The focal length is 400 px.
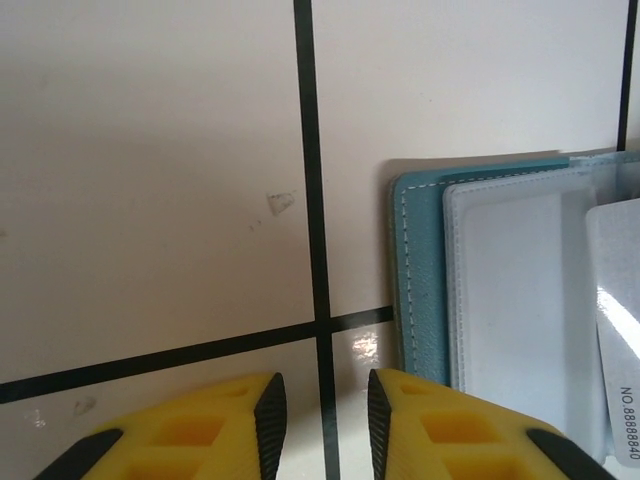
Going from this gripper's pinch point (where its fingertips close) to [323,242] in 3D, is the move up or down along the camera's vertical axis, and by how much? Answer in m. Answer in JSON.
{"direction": "up", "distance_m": 0.034}

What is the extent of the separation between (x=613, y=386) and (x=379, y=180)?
0.351 ft

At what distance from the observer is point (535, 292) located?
112mm

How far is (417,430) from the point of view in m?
0.063

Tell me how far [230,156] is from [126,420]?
0.168ft

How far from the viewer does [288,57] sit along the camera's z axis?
0.081 metres

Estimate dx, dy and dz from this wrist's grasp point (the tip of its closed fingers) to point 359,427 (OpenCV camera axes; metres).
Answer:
(0.009, 0.014, 0.008)

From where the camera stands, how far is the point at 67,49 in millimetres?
68

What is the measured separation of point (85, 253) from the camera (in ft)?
0.241

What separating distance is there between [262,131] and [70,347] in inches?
2.22

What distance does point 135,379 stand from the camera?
8.0cm

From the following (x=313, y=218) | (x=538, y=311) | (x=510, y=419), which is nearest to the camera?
(x=510, y=419)

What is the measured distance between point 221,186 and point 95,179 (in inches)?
0.90

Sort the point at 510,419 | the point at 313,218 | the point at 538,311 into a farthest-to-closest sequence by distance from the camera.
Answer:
the point at 538,311 → the point at 313,218 → the point at 510,419

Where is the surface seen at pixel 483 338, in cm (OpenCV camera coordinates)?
(4.5, 2.6, 10.7)

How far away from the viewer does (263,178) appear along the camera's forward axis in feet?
0.272

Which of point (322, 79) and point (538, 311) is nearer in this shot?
point (322, 79)

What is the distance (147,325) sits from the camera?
0.261 ft

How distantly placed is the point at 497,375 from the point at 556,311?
0.089 ft

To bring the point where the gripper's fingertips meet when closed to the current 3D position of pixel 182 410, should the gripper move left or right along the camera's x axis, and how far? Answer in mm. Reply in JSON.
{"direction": "left", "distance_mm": 26}

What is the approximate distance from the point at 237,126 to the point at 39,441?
7.3 centimetres

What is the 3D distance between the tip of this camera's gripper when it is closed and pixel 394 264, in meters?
0.033

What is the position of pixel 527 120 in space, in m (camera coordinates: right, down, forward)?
(0.056, -0.033, 0.105)

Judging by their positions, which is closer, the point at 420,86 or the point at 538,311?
the point at 420,86

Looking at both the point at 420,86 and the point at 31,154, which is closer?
the point at 31,154

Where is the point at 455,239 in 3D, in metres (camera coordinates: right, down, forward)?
(0.033, -0.001, 0.096)

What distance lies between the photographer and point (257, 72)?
79 millimetres
